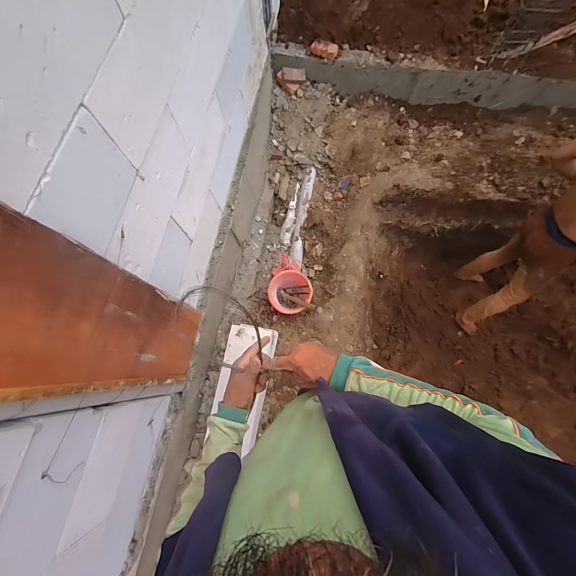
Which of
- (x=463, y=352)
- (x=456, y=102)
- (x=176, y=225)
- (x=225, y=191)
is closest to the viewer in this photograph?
(x=176, y=225)

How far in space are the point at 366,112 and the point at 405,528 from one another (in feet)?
6.947

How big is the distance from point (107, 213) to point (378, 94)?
1904mm

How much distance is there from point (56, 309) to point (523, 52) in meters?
2.400

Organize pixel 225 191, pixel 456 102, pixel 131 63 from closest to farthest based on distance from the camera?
pixel 131 63 → pixel 225 191 → pixel 456 102

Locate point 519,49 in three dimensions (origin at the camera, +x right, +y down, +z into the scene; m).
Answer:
(1.276, -1.314, 1.466)

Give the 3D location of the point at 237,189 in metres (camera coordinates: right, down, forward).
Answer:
(-0.266, -0.521, 1.408)

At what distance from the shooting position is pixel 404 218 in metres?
1.775

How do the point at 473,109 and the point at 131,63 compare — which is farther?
the point at 473,109

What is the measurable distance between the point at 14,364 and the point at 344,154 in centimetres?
185.2

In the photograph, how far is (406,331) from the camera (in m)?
1.908

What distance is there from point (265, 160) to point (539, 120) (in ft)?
5.440

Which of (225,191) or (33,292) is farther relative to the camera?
(225,191)

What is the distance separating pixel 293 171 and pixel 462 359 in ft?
5.966

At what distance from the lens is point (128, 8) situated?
1.961ft

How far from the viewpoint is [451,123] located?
1721mm

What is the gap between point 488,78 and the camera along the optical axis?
1581 millimetres

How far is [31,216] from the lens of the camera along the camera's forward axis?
46.1 centimetres

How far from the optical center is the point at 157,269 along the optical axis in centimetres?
86.0

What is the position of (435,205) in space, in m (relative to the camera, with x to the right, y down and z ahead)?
(0.937, -0.524, 1.693)

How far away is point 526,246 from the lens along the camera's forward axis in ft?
4.632

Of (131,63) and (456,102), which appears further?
(456,102)

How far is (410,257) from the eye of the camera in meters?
2.025
